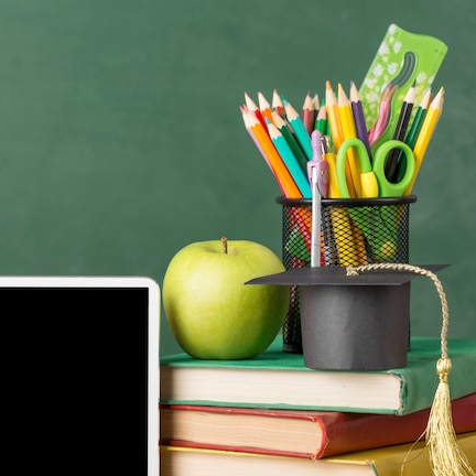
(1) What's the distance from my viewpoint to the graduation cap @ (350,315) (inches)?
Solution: Approx. 41.3 in.
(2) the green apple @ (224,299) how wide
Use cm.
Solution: Approx. 8.3 cm.
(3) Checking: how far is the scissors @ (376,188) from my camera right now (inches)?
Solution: Approx. 44.4 in.
